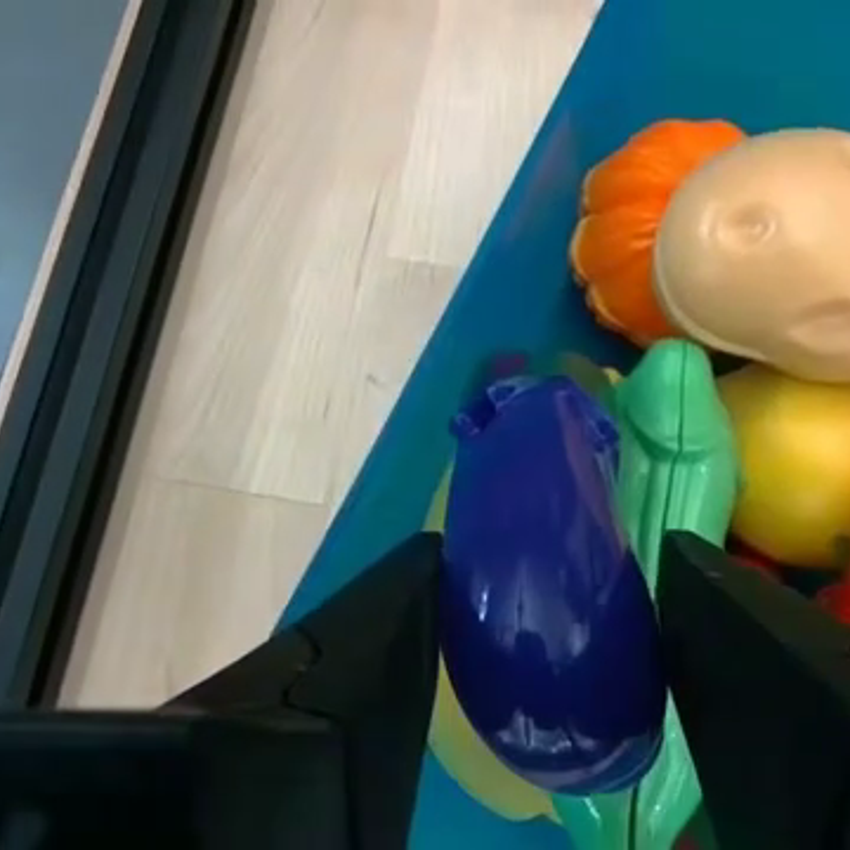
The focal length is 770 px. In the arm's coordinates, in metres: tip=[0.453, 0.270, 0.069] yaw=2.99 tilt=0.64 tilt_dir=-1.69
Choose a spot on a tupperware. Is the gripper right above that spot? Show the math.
Tupperware: at (428, 449)
Spot straight below the gripper: (555, 566)
Error right in the image ≈ -0.019 m
Error up in the image ≈ 0.019 m
Image right, in the arm's axes = (cos(yaw), sin(yaw)) = (cos(2.99), sin(2.99)) = (-0.989, 0.151)
Image up, in the arm's axes = (-sin(yaw), cos(yaw)) = (-0.151, -0.989)
Move = error right · image right + error up · image up = -0.019 · (-0.989, 0.151) + 0.019 · (-0.151, -0.989) = (0.016, -0.022) m
Target = tip + move = (0.453, 0.270) + (0.016, -0.022) = (0.469, 0.248) m
Length of the move = √(0.016² + (-0.022)²) = 0.027 m
Lined up (within 0.02 m)? 0.027 ≥ 0.02, so no
